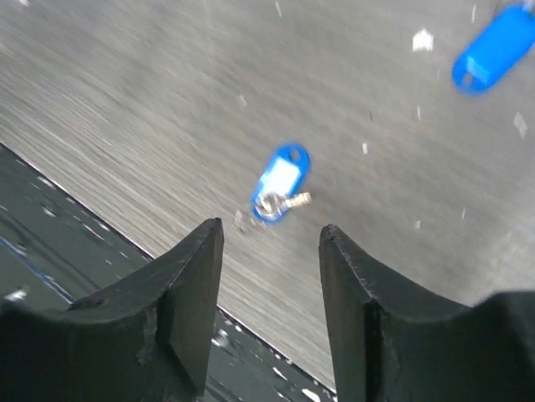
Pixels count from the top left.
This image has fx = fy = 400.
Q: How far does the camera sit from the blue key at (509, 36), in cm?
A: 19.4 centimeters
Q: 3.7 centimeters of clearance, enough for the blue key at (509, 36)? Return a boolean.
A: true
